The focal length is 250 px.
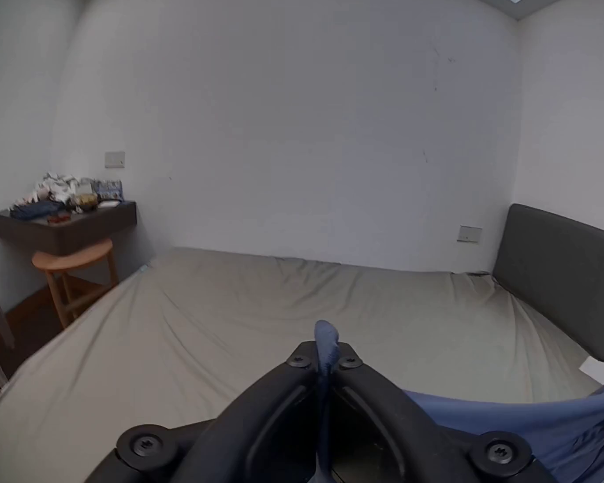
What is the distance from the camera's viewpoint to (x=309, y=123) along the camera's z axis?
115.3 centimetres

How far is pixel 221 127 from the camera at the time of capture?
117.2 cm

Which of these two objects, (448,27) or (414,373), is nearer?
(414,373)

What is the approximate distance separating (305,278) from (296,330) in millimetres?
382

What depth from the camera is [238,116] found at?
1.153 metres

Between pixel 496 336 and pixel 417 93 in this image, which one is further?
pixel 417 93

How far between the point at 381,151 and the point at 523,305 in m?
1.134

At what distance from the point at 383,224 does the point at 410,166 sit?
1.137 feet

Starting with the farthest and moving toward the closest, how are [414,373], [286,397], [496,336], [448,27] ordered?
[448,27]
[496,336]
[414,373]
[286,397]

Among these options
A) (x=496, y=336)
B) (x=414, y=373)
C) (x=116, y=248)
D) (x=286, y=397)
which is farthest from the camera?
(x=116, y=248)

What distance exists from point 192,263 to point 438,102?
5.046 ft

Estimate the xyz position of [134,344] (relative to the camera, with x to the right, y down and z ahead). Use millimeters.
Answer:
(-503, 305, 607)

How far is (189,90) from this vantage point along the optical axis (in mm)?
1112

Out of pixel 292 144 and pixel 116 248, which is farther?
pixel 116 248

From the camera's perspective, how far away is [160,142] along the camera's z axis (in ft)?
3.934

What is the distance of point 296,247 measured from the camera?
134.1 centimetres

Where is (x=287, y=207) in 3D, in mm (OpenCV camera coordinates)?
(-77, -175, 1283)

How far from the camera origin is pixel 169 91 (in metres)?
1.112

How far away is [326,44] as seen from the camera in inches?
40.20

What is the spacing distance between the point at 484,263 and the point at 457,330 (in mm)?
812

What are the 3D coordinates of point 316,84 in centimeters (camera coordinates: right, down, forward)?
(5.8, -78.1, 109.2)

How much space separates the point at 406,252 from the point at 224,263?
982 millimetres

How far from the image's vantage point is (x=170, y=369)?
0.553m
